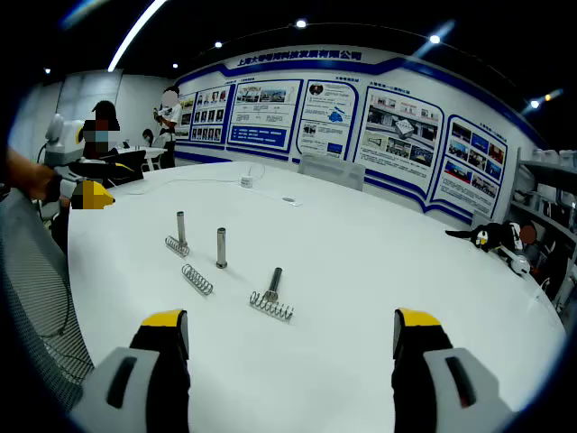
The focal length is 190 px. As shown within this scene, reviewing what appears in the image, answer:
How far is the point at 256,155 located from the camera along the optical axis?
8.679 feet

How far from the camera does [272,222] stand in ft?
1.401

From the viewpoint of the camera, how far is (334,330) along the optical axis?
18.6 cm

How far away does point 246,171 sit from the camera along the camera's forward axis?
0.938 m

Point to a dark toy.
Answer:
(491, 235)

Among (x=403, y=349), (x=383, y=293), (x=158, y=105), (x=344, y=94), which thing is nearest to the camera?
(x=403, y=349)

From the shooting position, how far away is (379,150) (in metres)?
1.867

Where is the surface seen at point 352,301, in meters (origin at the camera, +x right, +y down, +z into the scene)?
(0.083, 0.107, 0.233)

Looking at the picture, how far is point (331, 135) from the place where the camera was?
6.798 ft

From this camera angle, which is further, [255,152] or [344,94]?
[255,152]

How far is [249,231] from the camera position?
1.199ft

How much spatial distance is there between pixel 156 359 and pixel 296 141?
251.5cm

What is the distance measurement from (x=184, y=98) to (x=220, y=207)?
438.4 centimetres

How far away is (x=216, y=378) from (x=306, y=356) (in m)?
0.088

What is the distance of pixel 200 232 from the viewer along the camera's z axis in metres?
0.325

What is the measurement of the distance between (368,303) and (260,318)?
0.488 ft

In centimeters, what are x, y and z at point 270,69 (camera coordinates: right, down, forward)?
(-30.6, -224.8, 210.2)

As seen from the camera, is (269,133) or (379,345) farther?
(269,133)
